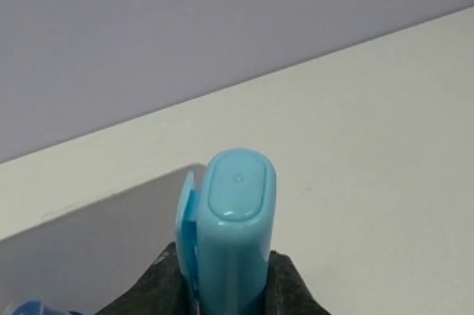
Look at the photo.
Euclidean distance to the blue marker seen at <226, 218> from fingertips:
4.5 cm
